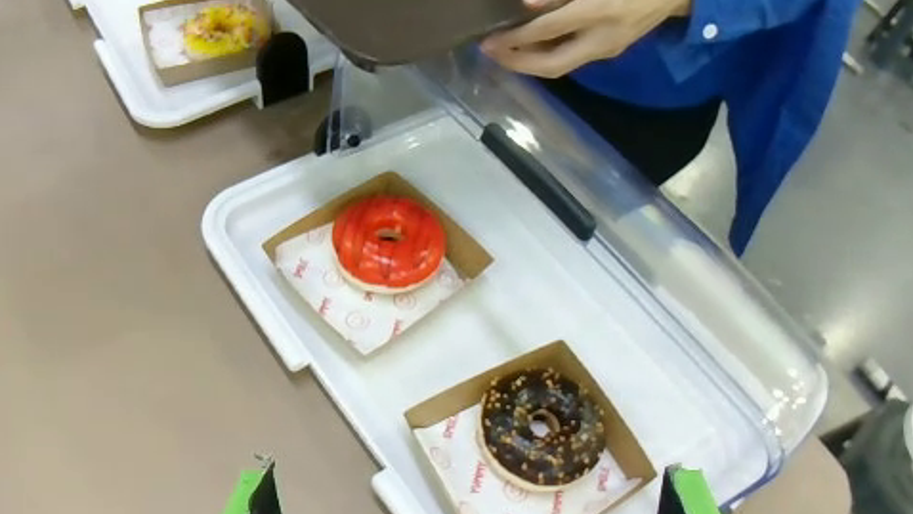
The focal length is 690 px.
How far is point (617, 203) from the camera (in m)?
0.401
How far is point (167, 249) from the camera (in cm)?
55.5
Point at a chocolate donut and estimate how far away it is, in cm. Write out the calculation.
Location: (545, 459)
Endpoints: (482, 428), (602, 428)
Size in pixels = 602 − 482 = 120 px
Physical size ≈ 8.9 cm
Depth = focal length × physical size / size in pixels = 690 × 8.9 / 120 = 51.2 cm
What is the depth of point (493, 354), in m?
0.545
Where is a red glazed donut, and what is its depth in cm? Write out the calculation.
Location: (388, 239)
Endpoints: (335, 244), (444, 244)
Size in pixels = 444 − 335 = 109 px
Physical size ≈ 8.8 cm
Depth = focal length × physical size / size in pixels = 690 × 8.8 / 109 = 55.7 cm
